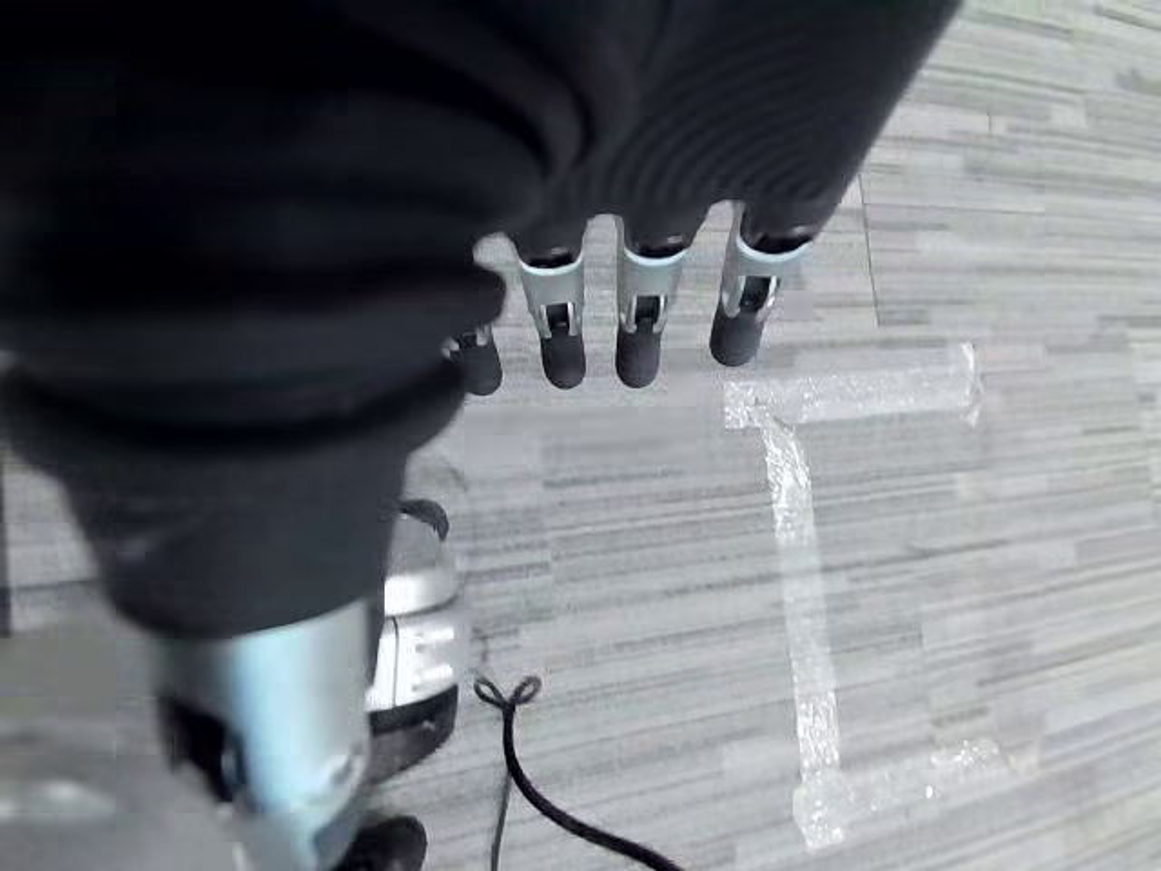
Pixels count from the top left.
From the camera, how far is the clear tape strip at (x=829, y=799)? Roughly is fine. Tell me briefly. The camera is 677 millimetres from the clear tape strip at (x=829, y=799).
